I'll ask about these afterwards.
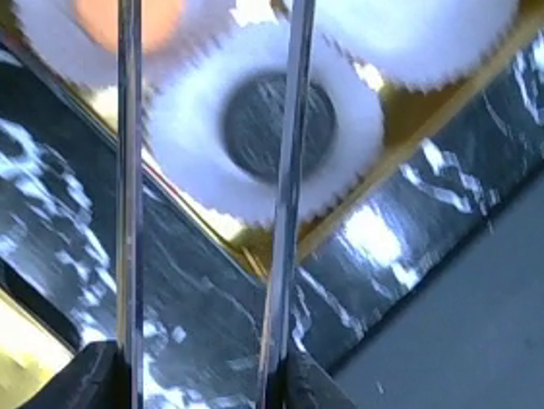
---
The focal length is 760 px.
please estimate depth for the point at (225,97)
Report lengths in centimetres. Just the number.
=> 31.0
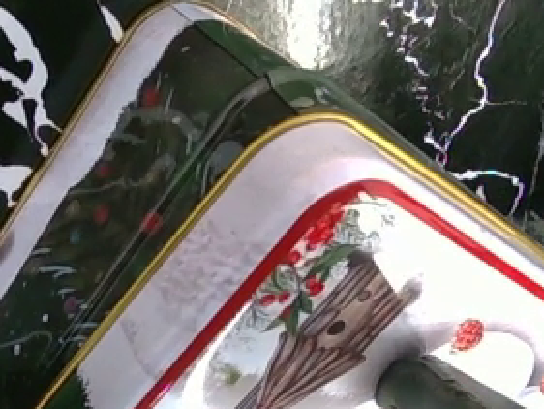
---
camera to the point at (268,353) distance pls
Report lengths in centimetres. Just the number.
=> 12.2
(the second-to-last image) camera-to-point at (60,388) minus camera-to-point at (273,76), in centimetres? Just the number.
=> -19.7
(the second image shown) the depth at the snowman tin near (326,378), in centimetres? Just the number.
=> 13.5
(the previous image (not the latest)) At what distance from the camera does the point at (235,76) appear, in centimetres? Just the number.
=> 30.8
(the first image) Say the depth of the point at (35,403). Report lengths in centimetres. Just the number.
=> 10.4
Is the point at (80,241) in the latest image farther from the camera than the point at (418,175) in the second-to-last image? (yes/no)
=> no
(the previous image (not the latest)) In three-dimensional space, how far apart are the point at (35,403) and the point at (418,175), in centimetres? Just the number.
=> 26.9
